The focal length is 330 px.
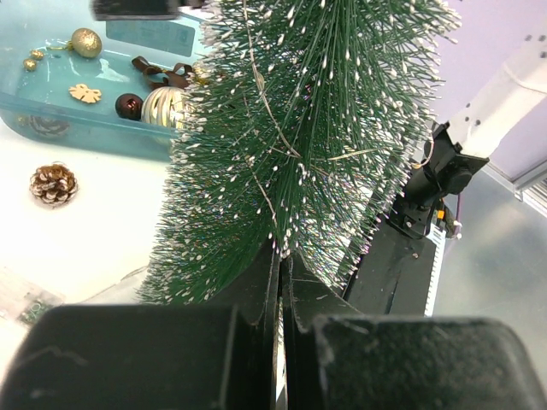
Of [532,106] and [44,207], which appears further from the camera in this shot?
[532,106]

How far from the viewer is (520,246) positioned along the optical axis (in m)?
0.68

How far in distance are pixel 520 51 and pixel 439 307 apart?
355mm

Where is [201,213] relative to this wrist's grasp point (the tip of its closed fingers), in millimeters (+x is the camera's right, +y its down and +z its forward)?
(-37, -15, 8)

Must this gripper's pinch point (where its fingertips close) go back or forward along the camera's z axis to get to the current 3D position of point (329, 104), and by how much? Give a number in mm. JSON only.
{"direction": "back", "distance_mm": 26}

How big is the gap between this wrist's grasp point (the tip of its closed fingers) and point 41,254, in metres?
0.30

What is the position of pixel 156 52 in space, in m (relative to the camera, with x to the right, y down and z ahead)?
(-0.189, -0.240, 0.518)

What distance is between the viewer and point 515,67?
1.299 feet

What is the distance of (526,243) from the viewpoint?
2.275 ft

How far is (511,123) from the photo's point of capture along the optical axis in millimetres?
437

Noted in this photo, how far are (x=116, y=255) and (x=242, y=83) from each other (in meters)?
0.29

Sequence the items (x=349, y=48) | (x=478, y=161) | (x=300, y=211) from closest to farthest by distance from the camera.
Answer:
1. (x=349, y=48)
2. (x=300, y=211)
3. (x=478, y=161)

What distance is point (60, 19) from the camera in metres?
0.46

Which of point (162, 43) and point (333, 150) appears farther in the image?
point (162, 43)

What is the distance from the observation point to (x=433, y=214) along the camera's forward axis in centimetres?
61.5

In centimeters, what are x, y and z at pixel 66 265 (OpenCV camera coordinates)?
(-21.2, 6.0, 33.0)

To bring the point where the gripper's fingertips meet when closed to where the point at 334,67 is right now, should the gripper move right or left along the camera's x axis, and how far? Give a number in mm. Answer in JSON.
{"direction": "right", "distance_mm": 19}

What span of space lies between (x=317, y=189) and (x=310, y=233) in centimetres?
2.0

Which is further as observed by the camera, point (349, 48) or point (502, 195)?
point (502, 195)

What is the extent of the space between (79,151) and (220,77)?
0.35 meters

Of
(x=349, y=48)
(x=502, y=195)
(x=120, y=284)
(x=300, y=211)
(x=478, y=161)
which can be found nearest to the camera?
(x=349, y=48)

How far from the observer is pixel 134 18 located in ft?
0.94

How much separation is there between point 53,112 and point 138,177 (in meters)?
0.12

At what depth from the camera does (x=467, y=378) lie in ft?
0.10

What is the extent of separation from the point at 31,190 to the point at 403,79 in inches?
14.30

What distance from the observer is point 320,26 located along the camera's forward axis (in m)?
0.11

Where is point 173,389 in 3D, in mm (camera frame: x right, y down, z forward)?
(-9, 16, 29)
